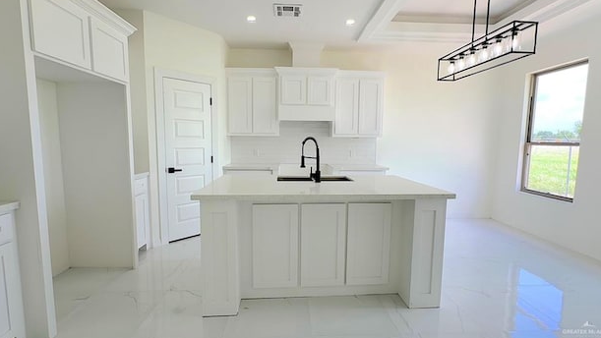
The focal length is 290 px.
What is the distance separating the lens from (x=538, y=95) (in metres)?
4.16

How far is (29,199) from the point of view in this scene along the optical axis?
1.80 m

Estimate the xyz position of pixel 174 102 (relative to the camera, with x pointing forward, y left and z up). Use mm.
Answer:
(3595, 1532, 811)

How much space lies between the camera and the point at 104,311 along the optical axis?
2.21 metres

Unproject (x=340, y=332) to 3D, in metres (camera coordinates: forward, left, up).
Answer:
(1.97, -0.27, -1.10)

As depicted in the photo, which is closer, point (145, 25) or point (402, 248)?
point (402, 248)

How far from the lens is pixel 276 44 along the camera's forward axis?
444 centimetres

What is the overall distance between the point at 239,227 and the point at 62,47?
1.71m

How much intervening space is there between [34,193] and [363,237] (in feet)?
7.32

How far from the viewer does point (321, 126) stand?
4790 millimetres

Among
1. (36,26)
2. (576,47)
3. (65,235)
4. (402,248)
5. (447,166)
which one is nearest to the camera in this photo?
(36,26)

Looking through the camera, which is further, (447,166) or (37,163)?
(447,166)

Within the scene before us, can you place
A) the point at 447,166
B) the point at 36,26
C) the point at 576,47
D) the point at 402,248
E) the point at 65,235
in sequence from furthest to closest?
1. the point at 447,166
2. the point at 576,47
3. the point at 65,235
4. the point at 402,248
5. the point at 36,26

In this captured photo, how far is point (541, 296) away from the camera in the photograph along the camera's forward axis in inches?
95.3

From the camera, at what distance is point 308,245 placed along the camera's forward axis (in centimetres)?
233

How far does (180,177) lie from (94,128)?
117cm

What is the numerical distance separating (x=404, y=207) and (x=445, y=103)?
10.7 ft

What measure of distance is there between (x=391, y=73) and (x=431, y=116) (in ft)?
3.19

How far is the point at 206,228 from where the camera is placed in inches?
81.7

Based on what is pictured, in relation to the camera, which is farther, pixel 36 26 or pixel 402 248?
pixel 402 248

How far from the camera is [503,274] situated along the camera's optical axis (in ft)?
9.29

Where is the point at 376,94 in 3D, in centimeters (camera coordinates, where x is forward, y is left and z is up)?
(452, -117, 115)

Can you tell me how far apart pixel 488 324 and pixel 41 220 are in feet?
9.95
